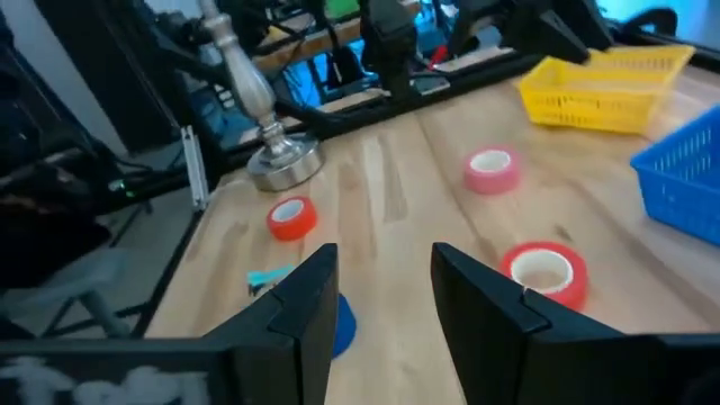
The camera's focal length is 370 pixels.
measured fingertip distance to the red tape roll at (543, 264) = 24.0 cm
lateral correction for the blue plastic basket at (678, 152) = Right 26.0 cm
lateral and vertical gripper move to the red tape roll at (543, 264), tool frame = Right 14.2 cm, then down 9.8 cm
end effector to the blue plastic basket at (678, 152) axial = 20.5 cm
